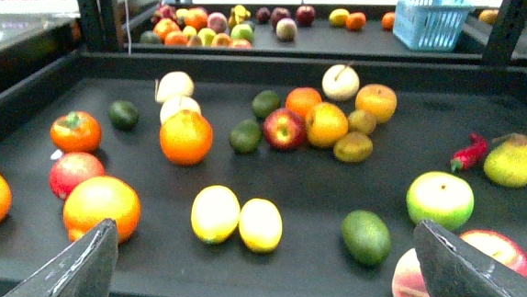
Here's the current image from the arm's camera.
1. Give the pixel coordinates of a large orange fruit.
101,205
2. Any dark green fruit in view? True or false?
True.
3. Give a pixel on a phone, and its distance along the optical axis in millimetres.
I don't see a phone.
4. Point to a lemon, then give the depth in millimetres.
261,223, 478 mm
